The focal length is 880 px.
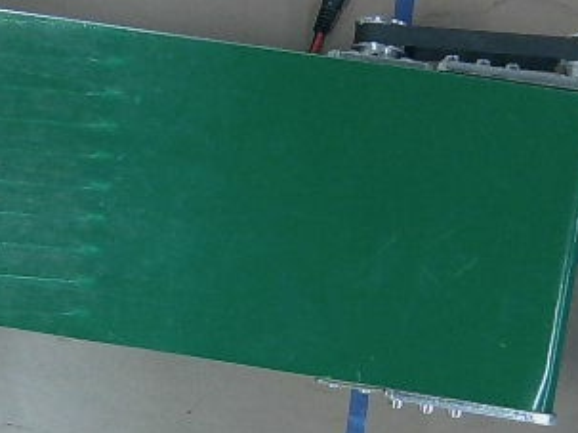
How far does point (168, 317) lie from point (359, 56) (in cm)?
15.4

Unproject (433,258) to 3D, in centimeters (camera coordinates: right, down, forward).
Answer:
(6.8, 2.0, 41.8)

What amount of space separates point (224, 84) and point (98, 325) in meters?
0.129

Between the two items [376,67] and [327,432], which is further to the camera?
[327,432]

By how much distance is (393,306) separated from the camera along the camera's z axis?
0.417m

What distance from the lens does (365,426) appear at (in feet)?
1.578

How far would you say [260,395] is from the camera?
0.481 m

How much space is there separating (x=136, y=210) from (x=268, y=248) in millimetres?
65

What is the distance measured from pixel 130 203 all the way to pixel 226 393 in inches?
5.06

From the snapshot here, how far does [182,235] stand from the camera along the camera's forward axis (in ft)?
1.370

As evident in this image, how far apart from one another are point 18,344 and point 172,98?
170 millimetres

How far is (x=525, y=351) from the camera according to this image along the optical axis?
0.416 m

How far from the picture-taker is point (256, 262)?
417 millimetres

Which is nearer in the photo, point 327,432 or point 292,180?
point 292,180

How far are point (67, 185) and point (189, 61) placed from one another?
8.2 centimetres

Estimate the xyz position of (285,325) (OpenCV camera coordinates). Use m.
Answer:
(-0.002, 0.052, 0.416)

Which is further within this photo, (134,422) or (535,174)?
(134,422)

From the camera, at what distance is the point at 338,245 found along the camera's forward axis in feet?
1.371

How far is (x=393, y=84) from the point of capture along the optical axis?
42.0cm

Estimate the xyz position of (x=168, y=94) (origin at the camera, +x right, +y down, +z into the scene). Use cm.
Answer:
(-5.7, -5.7, 42.0)

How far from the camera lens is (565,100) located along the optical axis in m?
0.420
